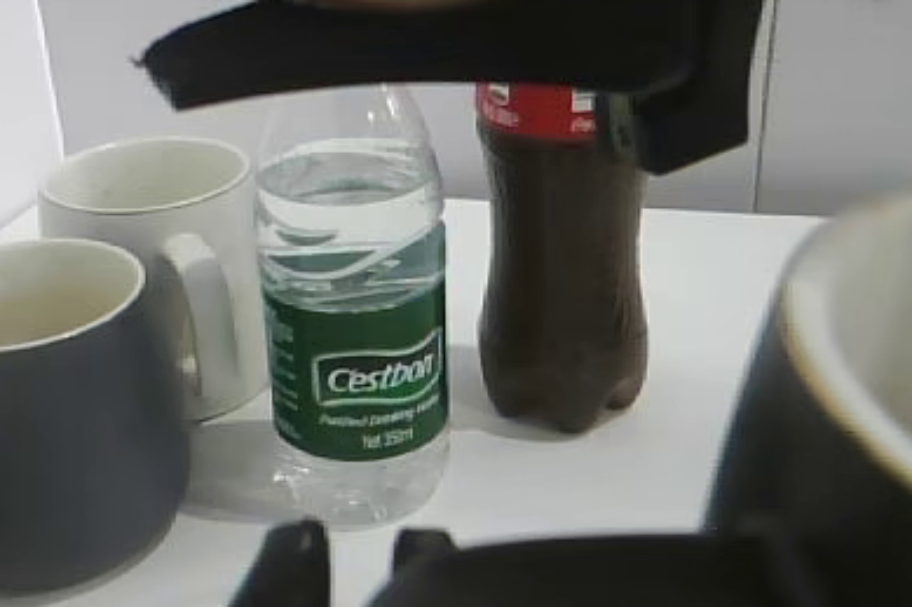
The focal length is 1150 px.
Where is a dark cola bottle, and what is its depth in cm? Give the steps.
Location: (563, 258)
Endpoints: (490, 259), (637, 257)
Apparent size = √((637 − 490)² + (259 − 257)²) = 147 px
Actual size ≈ 5.1 cm
Depth = focal length × actual size / apparent size = 1150 × 5.1 / 147 = 39.9 cm
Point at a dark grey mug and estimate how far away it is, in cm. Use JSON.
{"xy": [38, 423], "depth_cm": 32.7}
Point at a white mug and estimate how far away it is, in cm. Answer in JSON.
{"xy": [146, 235], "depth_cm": 40.4}
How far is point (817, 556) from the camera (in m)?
0.071
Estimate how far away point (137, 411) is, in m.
0.349
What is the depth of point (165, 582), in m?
0.356
